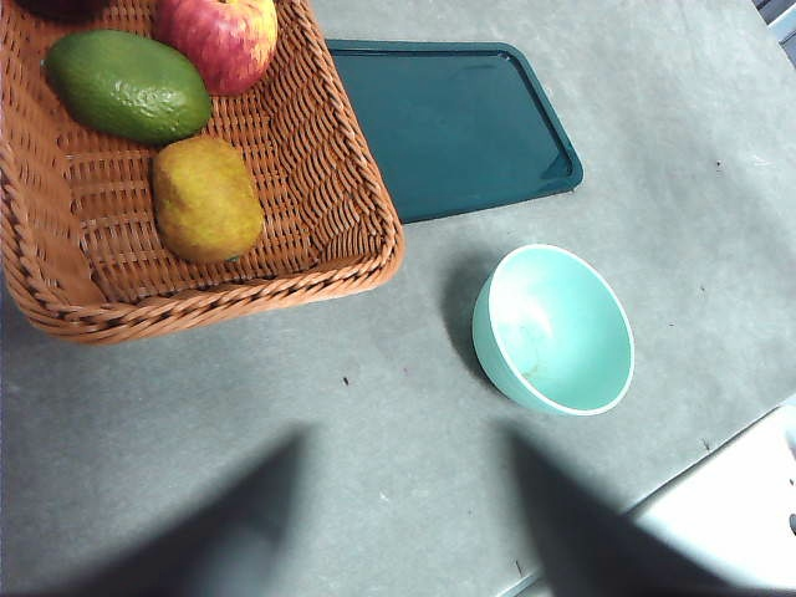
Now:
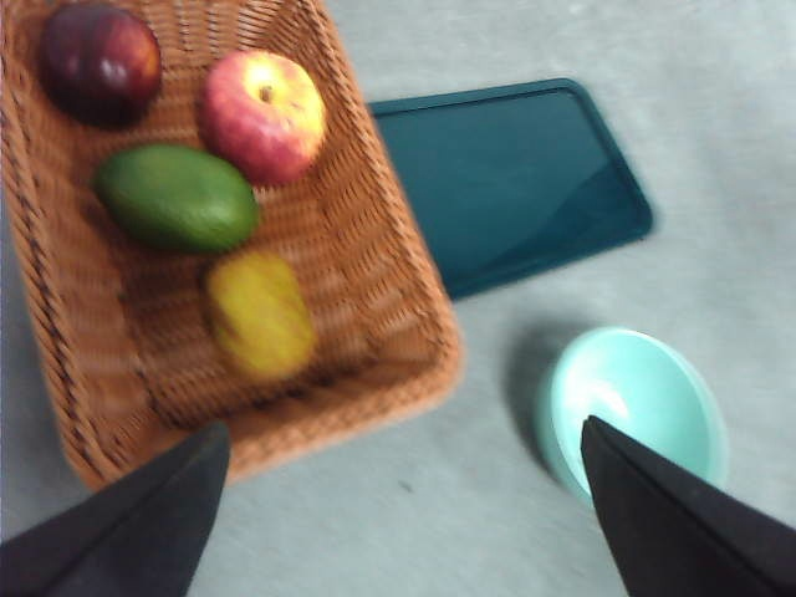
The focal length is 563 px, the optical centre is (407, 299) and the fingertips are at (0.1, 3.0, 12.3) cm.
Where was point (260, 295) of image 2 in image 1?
[209, 170]
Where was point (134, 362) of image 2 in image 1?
[79, 238]
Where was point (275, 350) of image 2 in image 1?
[222, 223]
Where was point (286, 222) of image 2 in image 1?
[238, 132]
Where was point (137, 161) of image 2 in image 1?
[93, 38]
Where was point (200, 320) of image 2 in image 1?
[148, 209]
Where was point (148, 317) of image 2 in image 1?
[95, 201]
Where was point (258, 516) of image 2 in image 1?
[196, 393]
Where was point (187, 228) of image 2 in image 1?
[139, 106]
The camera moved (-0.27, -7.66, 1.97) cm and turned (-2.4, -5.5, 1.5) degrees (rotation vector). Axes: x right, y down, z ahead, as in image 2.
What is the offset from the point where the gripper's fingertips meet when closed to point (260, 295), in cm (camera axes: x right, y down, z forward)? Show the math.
Match in image 1: (209, 170)
Lens distortion: small
Without the rotation = (209, 170) rotated by (2.4, 5.5, -1.5) degrees = (263, 153)
Disparity in y = 153 - 295 = -142 px
Pixels from centre = 153 - 299 = -146 px
Depth = (focal length · move down - pixels from centre · move ahead) / disparity = (563 · (-7.66) - (-146) · 1.97) / (-142) = (-4312.58 - (-287.62)) / (-142) = -4024.96 / (-142) = 28.3 cm
Right of the camera = (x - centre x) · depth / focal length = (260 - 407) · 28.3 / 563 = -7.4 cm
Down from the camera = (y - centre y) · depth / focal length = (295 - 299) · 28.3 / 563 = -0.2 cm
From the fingertips = (right, down, depth) - fingertips = (-7.4, -0.2, 28.3) - (0.1, 3.0, 12.3) = (-7.5, -3.2, 16.0) cm
Is that point where the fingertips would close? no
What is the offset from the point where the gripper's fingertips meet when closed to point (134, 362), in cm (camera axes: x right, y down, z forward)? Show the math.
Match in image 1: (79, 238)
Lens distortion: small
Without the rotation = (79, 238) rotated by (2.4, 5.5, -1.5) degrees = (145, 225)
Disparity in y = 225 - 362 = -137 px
Pixels from centre = 225 - 299 = -74 px
Depth = (focal length · move down - pixels from centre · move ahead) / disparity = (563 · (-7.66) - (-74) · 1.97) / (-137) = (-4312.58 - (-145.78)) / (-137) = -4166.8 / (-137) = 30.4 cm
Right of the camera = (x - centre x) · depth / focal length = (134 - 407) · 30.4 / 563 = -14.7 cm
Down from the camera = (y - centre y) · depth / focal length = (362 - 299) · 30.4 / 563 = 3.4 cm
From the fingertips = (right, down, depth) - fingertips = (-14.7, 3.4, 30.4) - (0.1, 3.0, 12.3) = (-14.8, 0.4, 18.1) cm
Is that point where the fingertips would close? no
